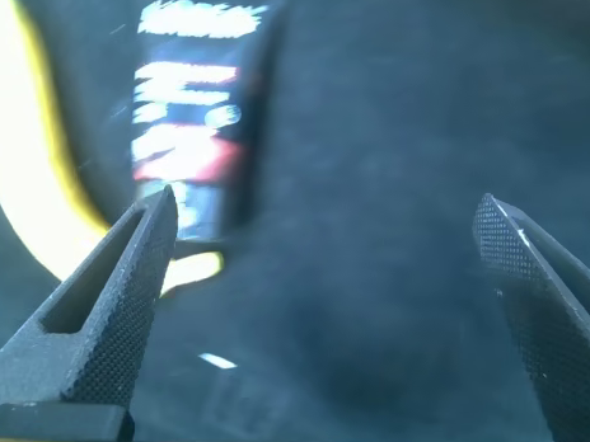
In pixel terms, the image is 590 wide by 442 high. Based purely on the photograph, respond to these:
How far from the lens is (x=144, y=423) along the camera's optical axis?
28.5 centimetres

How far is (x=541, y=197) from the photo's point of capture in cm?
21.9

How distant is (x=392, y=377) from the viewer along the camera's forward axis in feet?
0.83

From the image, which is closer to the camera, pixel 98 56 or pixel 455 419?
pixel 98 56

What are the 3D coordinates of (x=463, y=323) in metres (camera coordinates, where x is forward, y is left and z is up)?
(0.239, -0.098, -0.060)

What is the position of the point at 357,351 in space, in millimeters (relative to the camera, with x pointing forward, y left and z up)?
(252, -39, -80)

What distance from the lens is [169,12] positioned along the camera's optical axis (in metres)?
0.21

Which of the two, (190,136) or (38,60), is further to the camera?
(38,60)

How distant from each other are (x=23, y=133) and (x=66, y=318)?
17.8 centimetres

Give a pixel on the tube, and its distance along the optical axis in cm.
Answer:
(188,108), 19.7 cm

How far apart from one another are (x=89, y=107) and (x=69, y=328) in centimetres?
18.9

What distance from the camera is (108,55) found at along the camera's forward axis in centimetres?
22.5

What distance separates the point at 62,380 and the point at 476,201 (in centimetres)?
20.9

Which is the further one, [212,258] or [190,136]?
[212,258]

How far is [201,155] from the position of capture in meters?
0.19

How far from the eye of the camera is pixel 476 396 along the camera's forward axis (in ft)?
0.82

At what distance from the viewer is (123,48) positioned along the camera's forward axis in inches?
8.78
